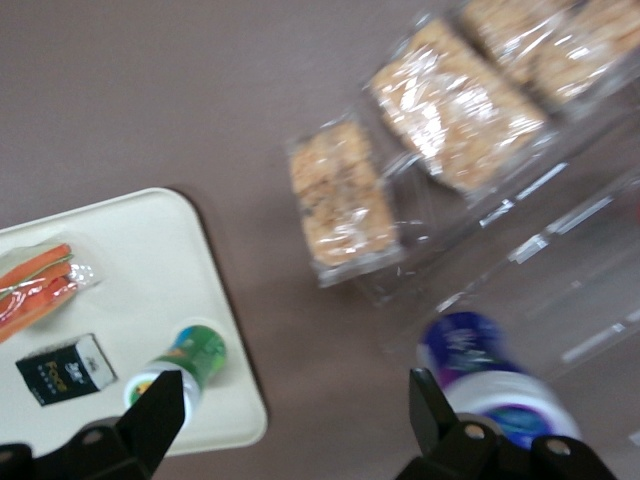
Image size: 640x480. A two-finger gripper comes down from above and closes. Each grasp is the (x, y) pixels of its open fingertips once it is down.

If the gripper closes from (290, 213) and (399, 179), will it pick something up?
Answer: Yes

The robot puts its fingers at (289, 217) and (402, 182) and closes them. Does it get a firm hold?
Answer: Yes

